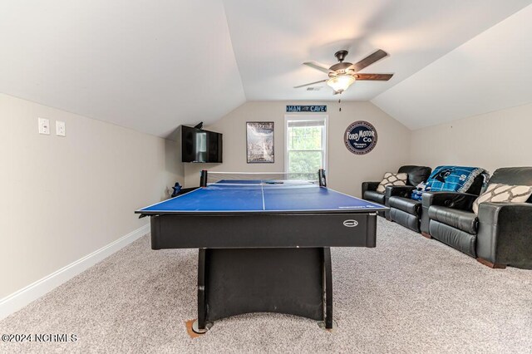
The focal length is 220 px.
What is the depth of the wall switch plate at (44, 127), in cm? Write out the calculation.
Endpoints: (43, 118), (43, 134)
Actual span ≈ 13.1 cm
Span in pixels = 134 − 118 = 16 px
Depth = focal length × actual span ÷ span in pixels = 220 × 13.1 ÷ 16 = 180.1 cm
